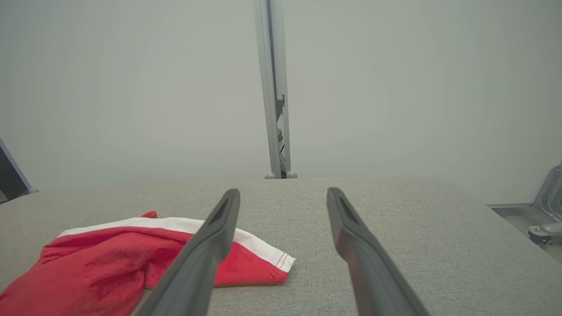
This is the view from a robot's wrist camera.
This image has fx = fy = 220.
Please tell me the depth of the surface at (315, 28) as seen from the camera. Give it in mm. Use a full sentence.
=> The surface at (315, 28) sits 585 mm from the camera.
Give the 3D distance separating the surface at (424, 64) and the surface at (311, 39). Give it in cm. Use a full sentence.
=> From the surface at (424, 64) to the surface at (311, 39) it is 33.3 cm.
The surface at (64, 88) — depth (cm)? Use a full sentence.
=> The range from the camera to the surface at (64, 88) is 65.2 cm.
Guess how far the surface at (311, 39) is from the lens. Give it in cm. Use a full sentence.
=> The surface at (311, 39) is at a depth of 59.7 cm.
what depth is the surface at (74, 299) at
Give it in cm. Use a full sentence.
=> The range from the camera to the surface at (74, 299) is 18.0 cm.
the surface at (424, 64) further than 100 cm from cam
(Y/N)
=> N
